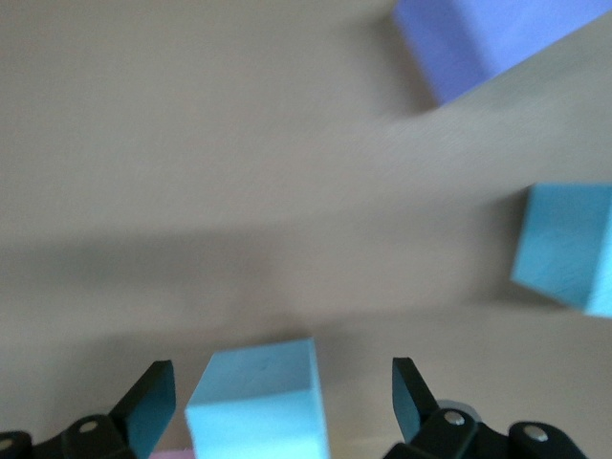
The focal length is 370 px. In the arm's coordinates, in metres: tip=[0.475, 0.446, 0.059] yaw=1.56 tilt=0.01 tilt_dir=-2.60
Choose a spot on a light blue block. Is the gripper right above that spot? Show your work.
Light blue block: pixel (258, 402)
Going straight down, the gripper lands at: (290, 319)
Gap right in the picture ≈ -0.010 m
Gap up in the picture ≈ -0.012 m
Picture right, in the arm's axes = (cos(yaw), sin(yaw)) = (cos(1.56), sin(1.56)) = (0.011, 1.000)
Picture up, in the arm's axes = (-sin(yaw), cos(yaw)) = (-1.000, 0.011)
Move = gap right * picture right + gap up * picture up = -0.010 * (0.011, 1.000) + (-0.012) * (-1.000, 0.011) = (0.012, -0.010) m
Goal = tip + move = (0.475, 0.446) + (0.012, -0.010) = (0.487, 0.436) m
Length of the move = sqrt(0.012^2 + (-0.010)^2) = 0.016 m
Lined up (within 0.02 m)? 0.016 < 0.02, so yes
